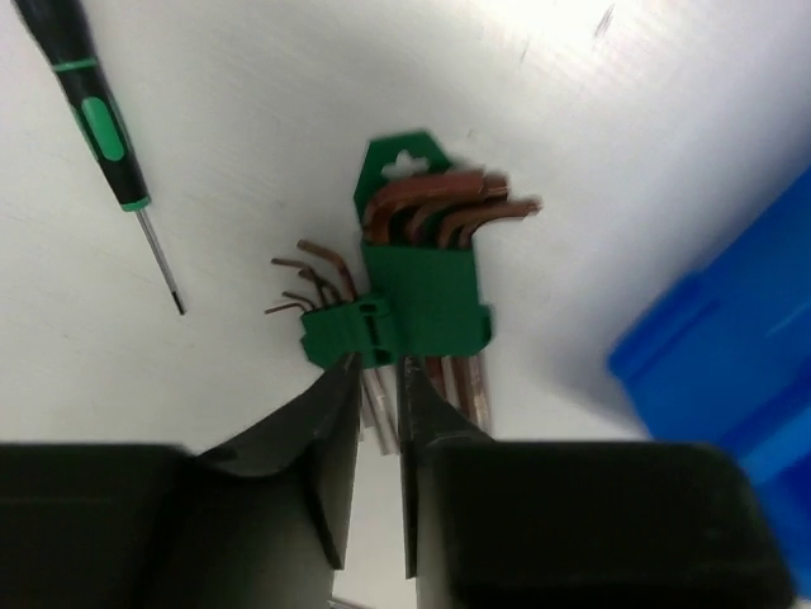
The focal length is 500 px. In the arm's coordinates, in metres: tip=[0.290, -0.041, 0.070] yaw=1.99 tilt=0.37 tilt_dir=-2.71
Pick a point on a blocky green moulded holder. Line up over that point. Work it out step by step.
Blocky green moulded holder: at (423, 310)
Where the gripper would land: (384, 289)
Offset right in the picture ≈ 0.015 m
Offset up in the picture ≈ -0.010 m
Picture right, in the arm's axes = (cos(yaw), sin(yaw)) = (cos(1.99), sin(1.99)) = (-0.407, 0.913)
Picture up, in the arm's axes = (-sin(yaw), cos(yaw)) = (-0.913, -0.407)
Move = offset right * picture right + offset up * picture up = 0.015 * (-0.407, 0.913) + (-0.010) * (-0.913, -0.407) = (0.003, 0.018) m
New position = tip + move = (0.290, -0.041) + (0.003, 0.018) = (0.293, -0.023) m
Distance to move = sqrt(0.003^2 + 0.018^2) = 0.018 m
Lined up before the move (within 0.02 m)? 0.018 < 0.02, so yes
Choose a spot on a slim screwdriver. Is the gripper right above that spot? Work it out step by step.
Slim screwdriver: at (55, 22)
Where the gripper would land: (384, 289)
Offset right in the picture ≈ -0.100 m
Offset up in the picture ≈ 0.090 m
Picture right, in the arm's axes = (cos(yaw), sin(yaw)) = (cos(1.99), sin(1.99)) = (-0.407, 0.913)
Picture up, in the arm's axes = (-sin(yaw), cos(yaw)) = (-0.913, -0.407)
Move = offset right * picture right + offset up * picture up = -0.100 * (-0.407, 0.913) + 0.090 * (-0.913, -0.407) = (-0.041, -0.128) m
New position = tip + move = (0.290, -0.041) + (-0.041, -0.128) = (0.249, -0.169) m
Distance to move = sqrt((-0.041)^2 + (-0.128)^2) = 0.134 m
Lined up (within 0.02 m)? 0.134 >= 0.02, so no
